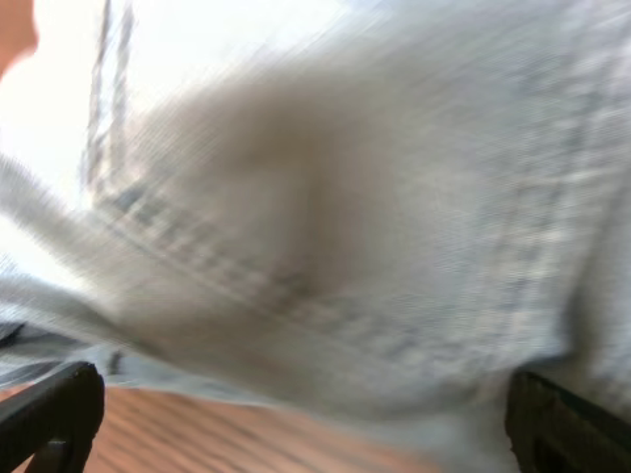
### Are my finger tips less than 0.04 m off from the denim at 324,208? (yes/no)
no

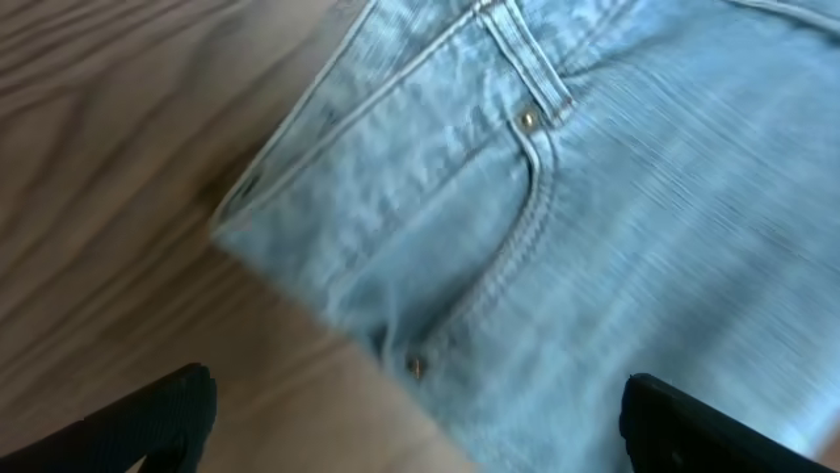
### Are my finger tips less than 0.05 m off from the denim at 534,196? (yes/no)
no

